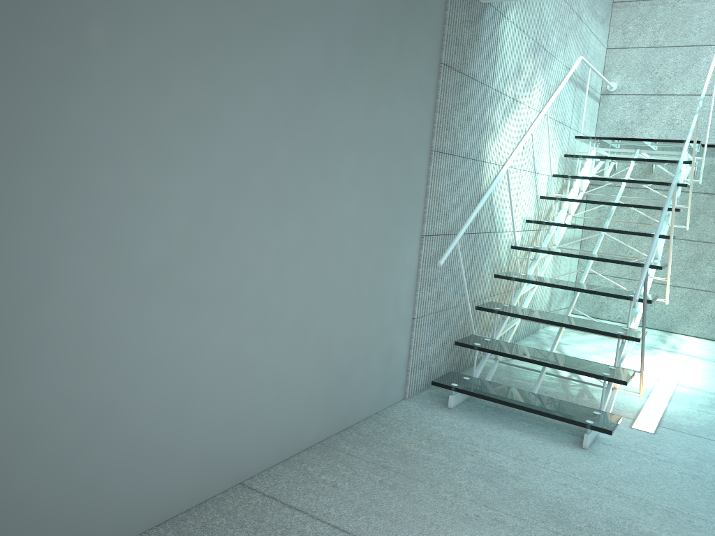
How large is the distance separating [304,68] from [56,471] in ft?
4.53

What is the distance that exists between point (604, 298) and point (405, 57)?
3.86 m

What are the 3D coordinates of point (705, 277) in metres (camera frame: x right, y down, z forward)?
(2.92, 0.26, 5.18)

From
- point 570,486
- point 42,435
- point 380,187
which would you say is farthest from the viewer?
point 380,187

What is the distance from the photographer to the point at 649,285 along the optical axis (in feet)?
12.0

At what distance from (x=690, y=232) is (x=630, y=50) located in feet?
5.47

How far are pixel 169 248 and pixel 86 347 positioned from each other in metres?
0.33

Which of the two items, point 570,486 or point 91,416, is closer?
point 91,416

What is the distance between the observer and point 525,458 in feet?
8.13

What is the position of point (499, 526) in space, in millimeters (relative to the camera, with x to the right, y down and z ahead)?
(448, 882, 1949)

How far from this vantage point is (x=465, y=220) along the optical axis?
3.36 meters

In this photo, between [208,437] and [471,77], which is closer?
[208,437]

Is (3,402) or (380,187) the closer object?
(3,402)

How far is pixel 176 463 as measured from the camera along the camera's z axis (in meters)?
1.81

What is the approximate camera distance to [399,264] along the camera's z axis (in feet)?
9.23

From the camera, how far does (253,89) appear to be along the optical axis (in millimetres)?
1868

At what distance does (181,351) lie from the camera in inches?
69.7

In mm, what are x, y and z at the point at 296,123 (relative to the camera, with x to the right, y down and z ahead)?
(-203, -411, 2061)

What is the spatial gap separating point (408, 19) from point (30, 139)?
1717mm

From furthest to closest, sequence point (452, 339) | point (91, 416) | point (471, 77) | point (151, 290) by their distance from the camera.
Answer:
point (452, 339)
point (471, 77)
point (151, 290)
point (91, 416)

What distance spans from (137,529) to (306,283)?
93 cm

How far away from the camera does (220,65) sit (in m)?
1.74

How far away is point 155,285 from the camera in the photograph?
166 centimetres
